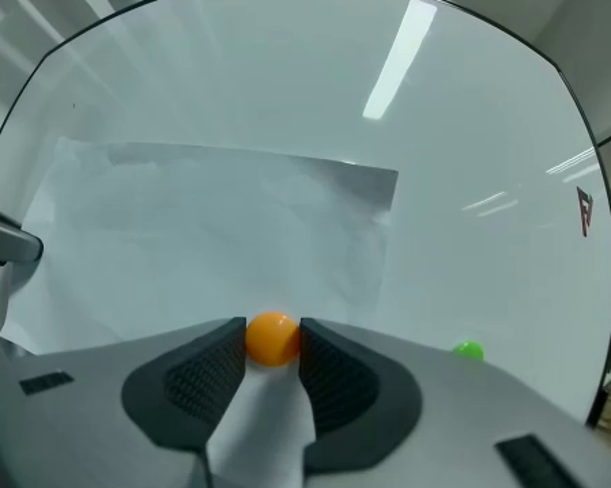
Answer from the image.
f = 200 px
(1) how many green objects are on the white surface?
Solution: just one
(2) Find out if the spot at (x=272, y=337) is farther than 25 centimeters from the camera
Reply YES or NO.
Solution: NO
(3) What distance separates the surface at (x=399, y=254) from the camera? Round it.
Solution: It's 12 centimeters away.
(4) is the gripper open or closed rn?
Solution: It's closed on a small orange ball-like object.
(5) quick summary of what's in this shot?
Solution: A gripper with black finger pads holds a round orange object over a glossy white surface with a large sheet of white paper on it and a small bright green object off to the right.
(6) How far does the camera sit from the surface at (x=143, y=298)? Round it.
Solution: Maybe 11 centimeters.
